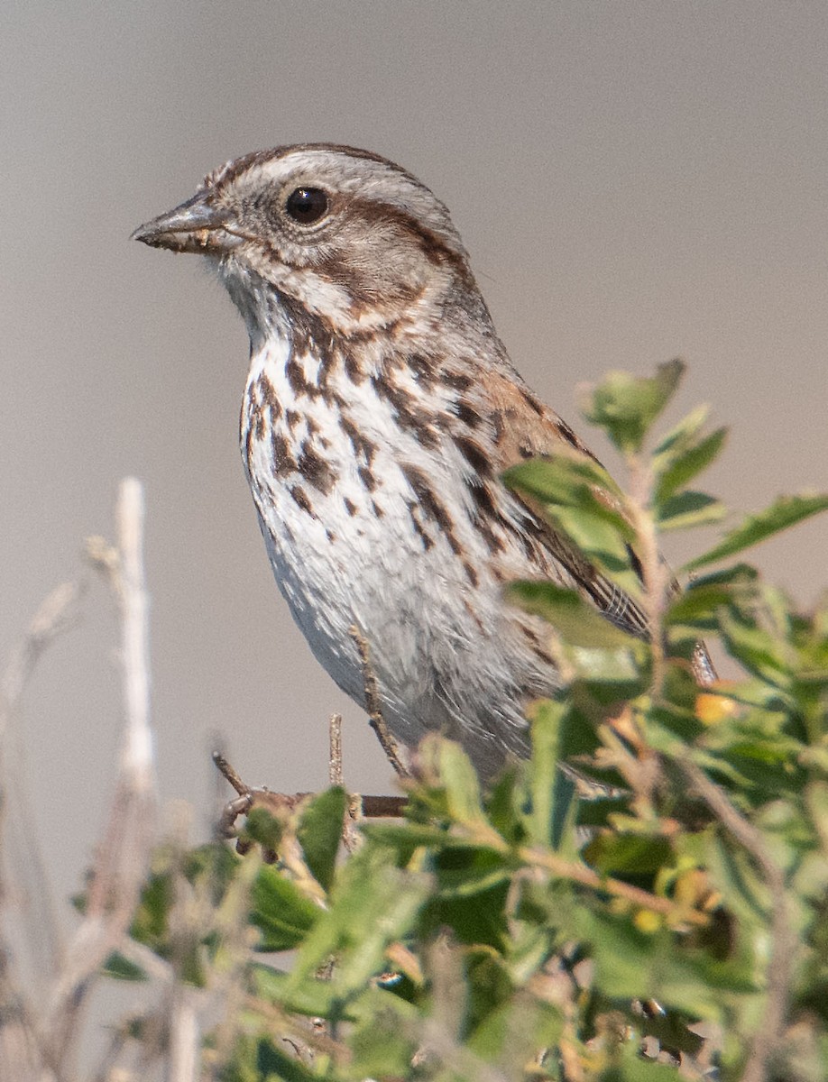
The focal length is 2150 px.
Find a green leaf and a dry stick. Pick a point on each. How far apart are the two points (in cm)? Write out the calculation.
Green leaf: pixel (550, 778), depth ≈ 30.0 cm
Dry stick: pixel (126, 799), depth ≈ 30.3 cm
Gap across the image ≈ 5.9 cm
Depth gap = 30.3 − 30.0 = 0.3 cm
Straight-line distance = √(gap across the image² + depth gap²) = √(5.9² + 0.3²) = 5.9 cm
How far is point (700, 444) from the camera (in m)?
0.300
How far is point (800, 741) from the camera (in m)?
0.297
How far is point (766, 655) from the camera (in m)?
0.295
